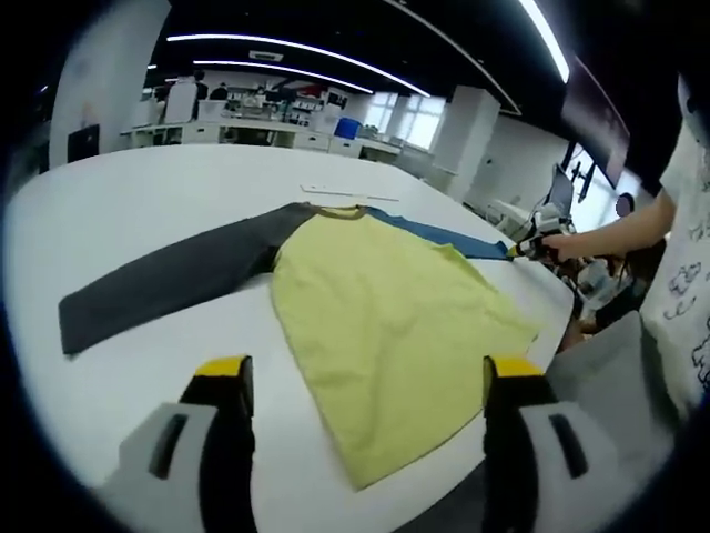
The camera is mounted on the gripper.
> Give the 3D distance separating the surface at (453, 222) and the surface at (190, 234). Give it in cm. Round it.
68 centimetres
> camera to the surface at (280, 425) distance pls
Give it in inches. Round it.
5 inches
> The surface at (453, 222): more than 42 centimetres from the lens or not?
yes
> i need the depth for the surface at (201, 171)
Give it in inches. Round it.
19 inches
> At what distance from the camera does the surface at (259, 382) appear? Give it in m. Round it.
0.15 metres
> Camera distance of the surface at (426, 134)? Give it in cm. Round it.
519 centimetres
